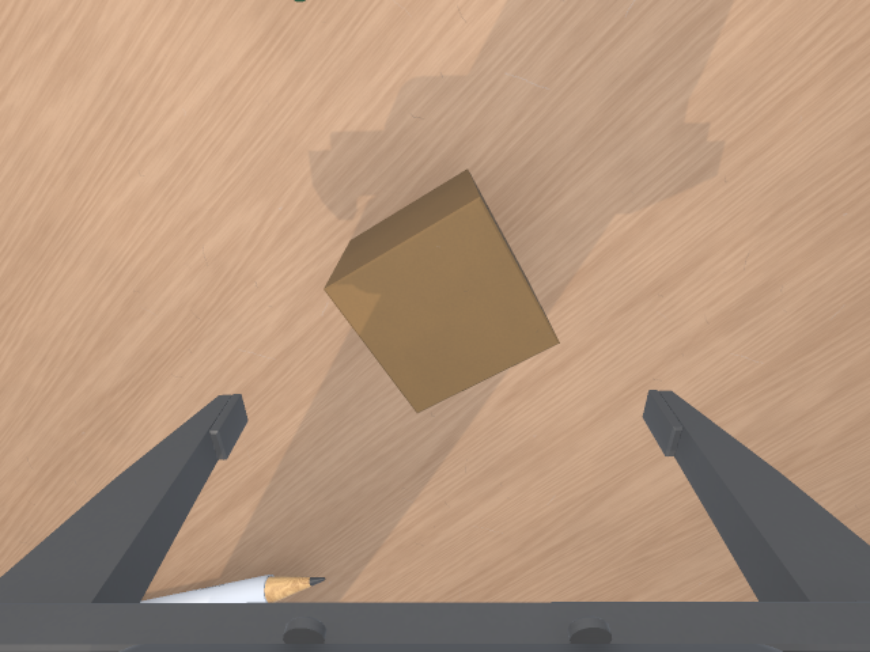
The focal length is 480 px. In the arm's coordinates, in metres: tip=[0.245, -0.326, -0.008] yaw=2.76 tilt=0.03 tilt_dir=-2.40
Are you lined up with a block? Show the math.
Block: pixel (439, 295)
Spot straight below the gripper: (441, 330)
Error right in the picture: about 0.000 m
Error up in the picture: about 0.012 m
Picture right, in the arm's axes = (cos(yaw), sin(yaw)) = (cos(2.76), sin(2.76)) = (-0.928, 0.372)
Picture up, in the arm's axes = (-sin(yaw), cos(yaw)) = (-0.372, -0.928)
Move = error right * picture right + error up * picture up = 0.000 * (-0.928, 0.372) + 0.012 * (-0.372, -0.928) = (-0.004, -0.011) m
Goal = tip + move = (0.245, -0.326) + (-0.004, -0.011) = (0.241, -0.337) m
Length of the move = sqrt((-0.004)^2 + (-0.011)^2) = 0.012 m
Lined up (within 0.02 m)? 0.012 < 0.02, so yes
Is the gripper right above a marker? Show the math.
Marker: pixel (244, 591)
Spot straight below the gripper: (441, 330)
Error right in the picture: about -0.114 m
Error up in the picture: about -0.187 m
Picture right, in the arm's axes = (cos(yaw), sin(yaw)) = (cos(2.76), sin(2.76)) = (-0.928, 0.372)
Picture up, in the arm's axes = (-sin(yaw), cos(yaw)) = (-0.372, -0.928)
Move = error right * picture right + error up * picture up = -0.114 * (-0.928, 0.372) + (-0.187) * (-0.372, -0.928) = (0.175, 0.131) m
Goal = tip + move = (0.245, -0.326) + (0.175, 0.131) = (0.420, -0.195) m
Length of the move = sqrt(0.175^2 + 0.131^2) = 0.219 m
Lined up (within 0.02 m)? 0.219 >= 0.02, so no
